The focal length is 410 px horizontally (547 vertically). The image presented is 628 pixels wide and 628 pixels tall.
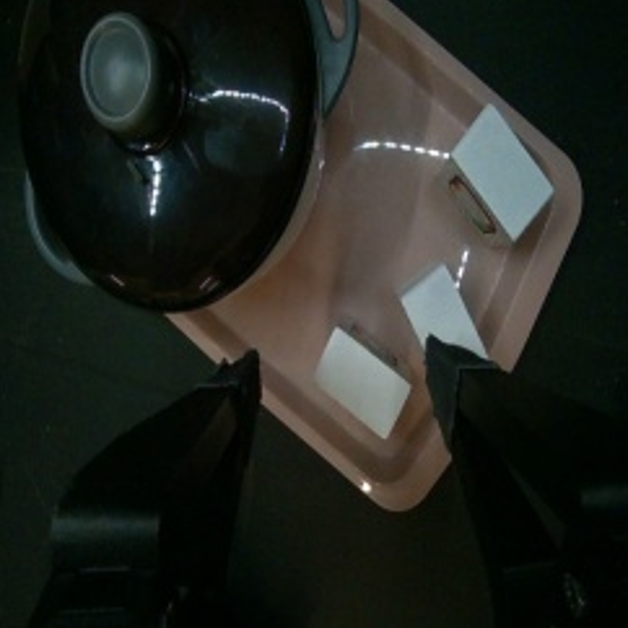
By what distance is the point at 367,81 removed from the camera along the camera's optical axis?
0.648 ft

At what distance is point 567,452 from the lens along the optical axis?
0.075 metres

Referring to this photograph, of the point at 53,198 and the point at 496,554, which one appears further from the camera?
the point at 53,198

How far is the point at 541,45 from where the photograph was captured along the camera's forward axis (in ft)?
0.611

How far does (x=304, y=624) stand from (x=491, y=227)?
0.602 ft

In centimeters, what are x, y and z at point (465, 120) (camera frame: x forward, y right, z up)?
(19.1, 7.2, 6.9)

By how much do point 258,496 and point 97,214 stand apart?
136 mm

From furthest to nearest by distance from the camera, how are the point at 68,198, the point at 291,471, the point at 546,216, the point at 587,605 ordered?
the point at 291,471 → the point at 546,216 → the point at 68,198 → the point at 587,605

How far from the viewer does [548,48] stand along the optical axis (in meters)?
0.186

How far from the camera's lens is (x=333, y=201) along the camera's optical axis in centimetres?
20.3

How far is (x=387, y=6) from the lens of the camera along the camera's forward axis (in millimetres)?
187

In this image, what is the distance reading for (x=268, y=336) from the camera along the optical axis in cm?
21.3

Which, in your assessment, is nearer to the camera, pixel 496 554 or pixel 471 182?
pixel 496 554

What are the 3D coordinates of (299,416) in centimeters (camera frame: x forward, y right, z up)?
(20.4, -0.7, -3.8)

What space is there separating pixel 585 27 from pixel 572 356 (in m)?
0.114

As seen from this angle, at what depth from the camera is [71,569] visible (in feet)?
0.234

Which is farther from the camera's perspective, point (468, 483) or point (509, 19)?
point (509, 19)

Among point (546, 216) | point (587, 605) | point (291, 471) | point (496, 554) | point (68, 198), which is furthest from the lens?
point (291, 471)

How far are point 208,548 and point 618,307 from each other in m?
0.195

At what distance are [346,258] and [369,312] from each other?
23 mm

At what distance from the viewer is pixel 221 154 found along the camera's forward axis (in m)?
0.137

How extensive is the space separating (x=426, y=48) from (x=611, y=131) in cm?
9.0

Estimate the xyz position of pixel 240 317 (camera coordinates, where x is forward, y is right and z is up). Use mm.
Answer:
(215, -39, -2)
